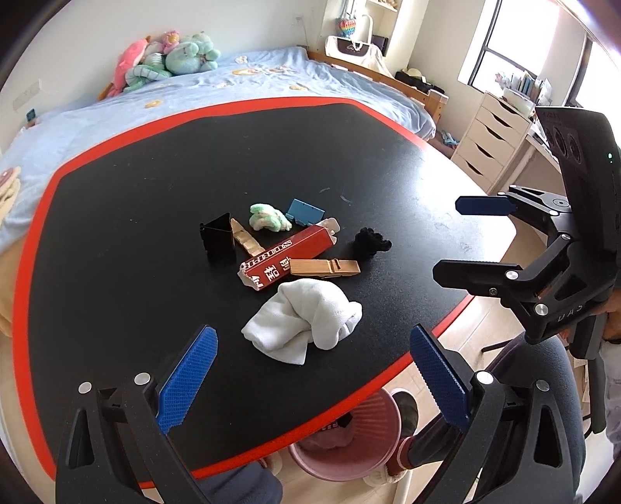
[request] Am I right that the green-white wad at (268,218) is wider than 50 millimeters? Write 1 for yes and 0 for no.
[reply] 0
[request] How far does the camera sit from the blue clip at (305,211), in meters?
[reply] About 0.216 meters.
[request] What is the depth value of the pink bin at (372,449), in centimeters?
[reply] Looks like 36.0 centimeters.
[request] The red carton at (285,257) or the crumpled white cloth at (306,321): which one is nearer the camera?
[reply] Looks like the crumpled white cloth.
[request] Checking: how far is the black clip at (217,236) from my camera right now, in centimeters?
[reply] The camera is 15.9 centimeters from the black clip at (217,236).
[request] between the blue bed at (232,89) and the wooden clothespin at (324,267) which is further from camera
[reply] the blue bed
